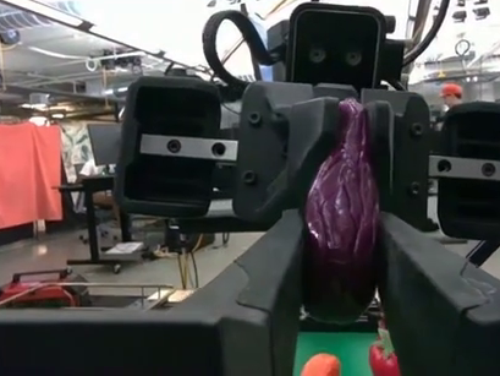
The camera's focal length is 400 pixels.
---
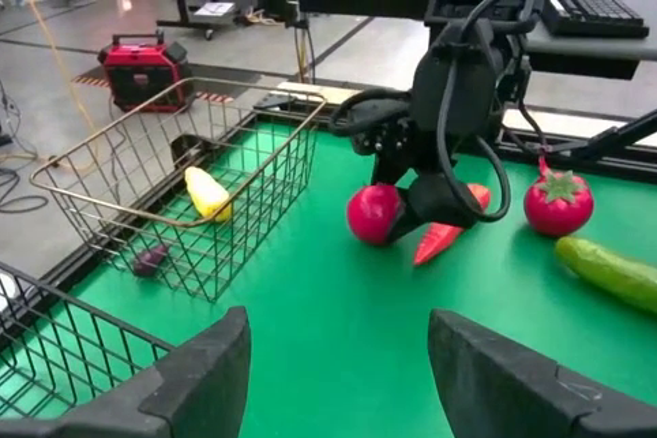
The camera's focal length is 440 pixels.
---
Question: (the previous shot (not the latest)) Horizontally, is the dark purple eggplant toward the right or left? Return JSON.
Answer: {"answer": "right"}

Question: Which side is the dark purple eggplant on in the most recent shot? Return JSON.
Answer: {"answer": "left"}

